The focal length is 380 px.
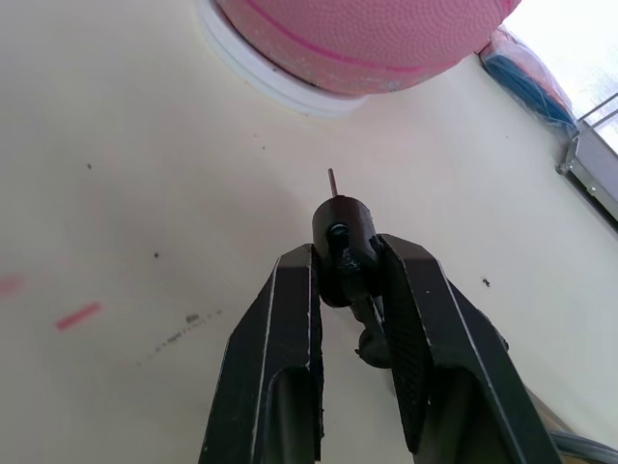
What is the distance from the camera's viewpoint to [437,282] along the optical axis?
0.07 meters

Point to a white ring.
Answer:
(261, 72)

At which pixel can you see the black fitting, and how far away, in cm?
(343, 243), 9.0 cm

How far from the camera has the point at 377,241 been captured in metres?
0.09

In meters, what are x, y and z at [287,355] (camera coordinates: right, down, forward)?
(-0.004, 0.021, 0.061)

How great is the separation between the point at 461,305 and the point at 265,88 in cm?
17.4

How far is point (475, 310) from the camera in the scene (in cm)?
6.8

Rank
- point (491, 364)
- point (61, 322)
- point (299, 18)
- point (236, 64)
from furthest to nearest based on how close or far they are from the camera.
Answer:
1. point (236, 64)
2. point (299, 18)
3. point (61, 322)
4. point (491, 364)

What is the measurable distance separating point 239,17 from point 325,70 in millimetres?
45

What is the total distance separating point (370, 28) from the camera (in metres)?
0.15

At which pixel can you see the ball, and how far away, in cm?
(367, 35), 15.2 cm

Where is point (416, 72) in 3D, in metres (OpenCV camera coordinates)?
(0.050, -0.072, 0.175)

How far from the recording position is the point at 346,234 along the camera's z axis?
0.09 metres

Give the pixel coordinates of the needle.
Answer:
(332, 183)

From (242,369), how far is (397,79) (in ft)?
0.52

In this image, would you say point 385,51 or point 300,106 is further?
point 300,106

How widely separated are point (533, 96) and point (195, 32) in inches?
17.25

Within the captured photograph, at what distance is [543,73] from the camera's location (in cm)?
48.6

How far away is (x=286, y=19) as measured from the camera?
0.506ft

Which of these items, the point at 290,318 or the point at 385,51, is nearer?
the point at 290,318

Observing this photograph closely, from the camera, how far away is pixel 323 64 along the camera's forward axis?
0.17 meters
